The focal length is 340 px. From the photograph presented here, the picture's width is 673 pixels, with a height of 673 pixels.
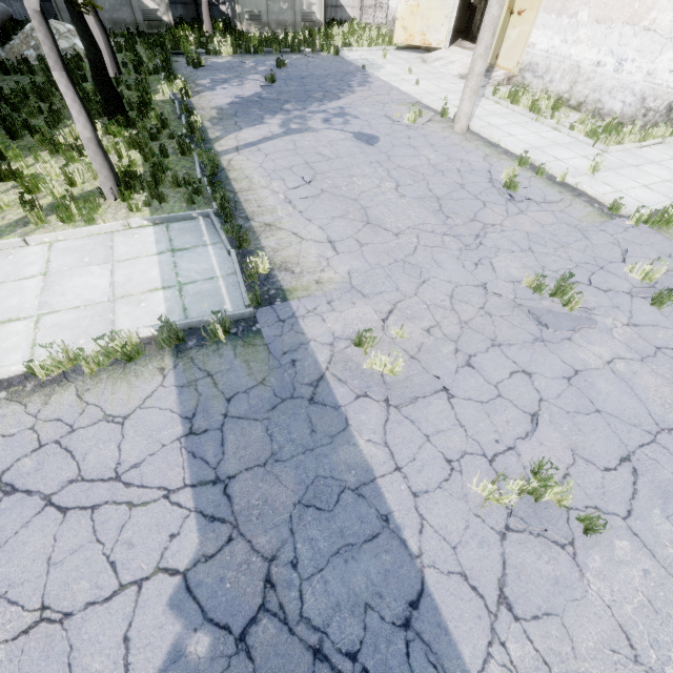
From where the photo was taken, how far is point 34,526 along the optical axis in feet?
10.7

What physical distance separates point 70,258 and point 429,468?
22.1ft

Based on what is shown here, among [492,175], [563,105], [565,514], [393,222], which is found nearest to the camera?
[565,514]

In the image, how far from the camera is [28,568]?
3.06 metres

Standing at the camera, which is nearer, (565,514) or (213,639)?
(213,639)

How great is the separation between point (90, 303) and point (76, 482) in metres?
2.85

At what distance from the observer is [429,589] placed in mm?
3117

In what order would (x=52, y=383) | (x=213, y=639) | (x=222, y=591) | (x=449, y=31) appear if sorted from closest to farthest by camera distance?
(x=213, y=639)
(x=222, y=591)
(x=52, y=383)
(x=449, y=31)

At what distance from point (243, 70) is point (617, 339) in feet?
56.7

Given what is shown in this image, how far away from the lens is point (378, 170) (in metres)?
8.89

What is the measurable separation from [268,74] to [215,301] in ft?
42.0

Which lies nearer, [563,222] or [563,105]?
[563,222]

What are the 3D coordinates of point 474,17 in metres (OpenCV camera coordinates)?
(8.64, -19.93, 21.02)

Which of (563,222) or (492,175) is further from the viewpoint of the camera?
(492,175)

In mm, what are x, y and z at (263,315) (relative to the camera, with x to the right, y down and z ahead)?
(-1142, -320, 5258)

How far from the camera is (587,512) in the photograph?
3.59m

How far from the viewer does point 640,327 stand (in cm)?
554

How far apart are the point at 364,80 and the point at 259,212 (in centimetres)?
1183

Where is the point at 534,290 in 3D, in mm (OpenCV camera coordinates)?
(3449, -796, 5855)

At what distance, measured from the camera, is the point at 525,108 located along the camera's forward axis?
43.6ft

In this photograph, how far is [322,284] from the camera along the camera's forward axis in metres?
5.82

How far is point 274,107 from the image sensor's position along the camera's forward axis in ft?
38.6

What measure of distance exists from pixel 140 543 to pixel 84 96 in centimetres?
1370
